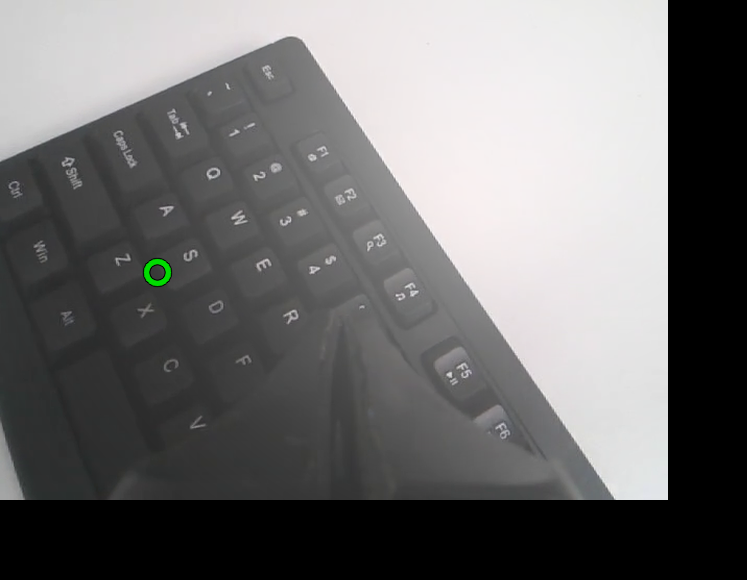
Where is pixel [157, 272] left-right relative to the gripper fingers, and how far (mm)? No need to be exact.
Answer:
Roughly 57 mm left for pixel [157, 272].
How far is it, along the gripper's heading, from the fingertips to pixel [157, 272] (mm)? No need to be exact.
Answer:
48 mm in the pointing direction.
